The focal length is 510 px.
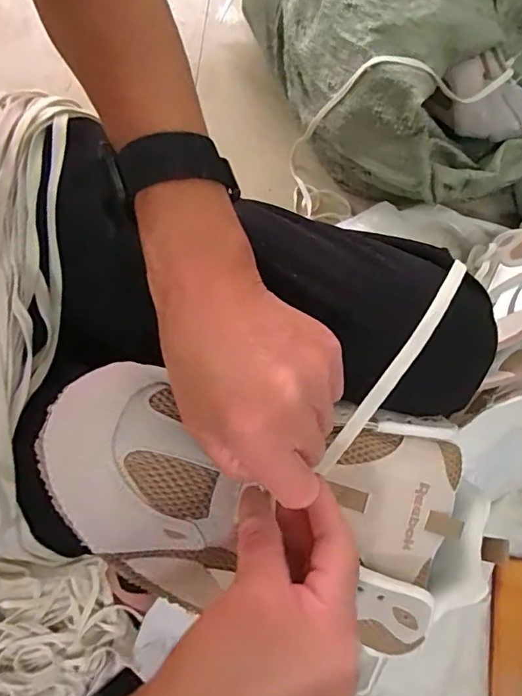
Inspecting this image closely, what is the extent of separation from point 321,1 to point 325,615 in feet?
2.048

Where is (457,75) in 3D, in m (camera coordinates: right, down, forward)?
(0.235, -0.326, 0.560)

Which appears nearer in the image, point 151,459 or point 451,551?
point 151,459

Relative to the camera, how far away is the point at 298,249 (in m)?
0.299

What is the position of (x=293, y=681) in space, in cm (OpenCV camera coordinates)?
(1.3, 11.7, 19.0)

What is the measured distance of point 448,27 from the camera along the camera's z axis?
50.6 centimetres

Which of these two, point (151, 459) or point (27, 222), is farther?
point (27, 222)

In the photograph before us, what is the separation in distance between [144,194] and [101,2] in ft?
0.269

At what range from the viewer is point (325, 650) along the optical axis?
0.193m

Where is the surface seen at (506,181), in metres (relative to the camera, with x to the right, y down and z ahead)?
(0.307, -0.210, 0.592)

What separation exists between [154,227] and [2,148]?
16.6 cm

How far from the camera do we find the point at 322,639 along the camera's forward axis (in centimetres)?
19.4

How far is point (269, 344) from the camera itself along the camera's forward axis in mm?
213

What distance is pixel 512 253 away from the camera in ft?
1.794

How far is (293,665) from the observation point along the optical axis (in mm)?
190

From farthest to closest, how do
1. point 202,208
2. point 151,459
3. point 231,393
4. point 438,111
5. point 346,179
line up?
point 346,179, point 438,111, point 151,459, point 202,208, point 231,393

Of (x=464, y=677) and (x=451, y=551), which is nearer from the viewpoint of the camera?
(x=451, y=551)

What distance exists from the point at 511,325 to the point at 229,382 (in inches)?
16.30

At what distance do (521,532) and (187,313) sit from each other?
1.894ft

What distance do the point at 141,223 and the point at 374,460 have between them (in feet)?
0.580

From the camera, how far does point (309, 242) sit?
303 millimetres

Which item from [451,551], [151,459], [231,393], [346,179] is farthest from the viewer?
[346,179]

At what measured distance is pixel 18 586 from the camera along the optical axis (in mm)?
651
